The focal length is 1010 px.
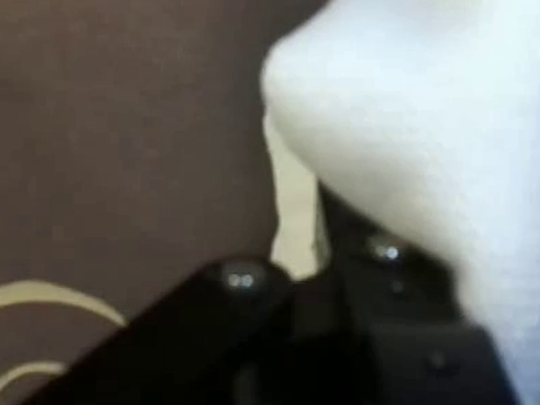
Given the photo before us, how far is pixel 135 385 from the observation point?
104 millimetres

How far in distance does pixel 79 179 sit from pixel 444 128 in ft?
0.302

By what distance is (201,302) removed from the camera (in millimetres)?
119

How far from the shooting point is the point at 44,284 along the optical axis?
199 millimetres

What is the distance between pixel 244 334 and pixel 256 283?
0.037 feet

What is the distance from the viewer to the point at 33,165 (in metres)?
0.197

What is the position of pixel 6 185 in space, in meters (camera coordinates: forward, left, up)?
(0.198, 0.052, 0.004)

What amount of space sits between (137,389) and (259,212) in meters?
0.090

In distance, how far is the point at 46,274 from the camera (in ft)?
0.653

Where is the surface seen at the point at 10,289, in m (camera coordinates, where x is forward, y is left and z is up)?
(0.200, 0.051, -0.017)

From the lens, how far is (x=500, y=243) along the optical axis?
0.123 m

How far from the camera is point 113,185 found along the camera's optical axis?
195 millimetres

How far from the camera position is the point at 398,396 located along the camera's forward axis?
9.4 cm

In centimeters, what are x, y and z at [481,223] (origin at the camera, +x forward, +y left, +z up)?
(12.3, -2.5, -0.2)

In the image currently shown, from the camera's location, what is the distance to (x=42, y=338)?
20.0 centimetres

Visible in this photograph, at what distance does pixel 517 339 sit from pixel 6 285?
0.369 ft
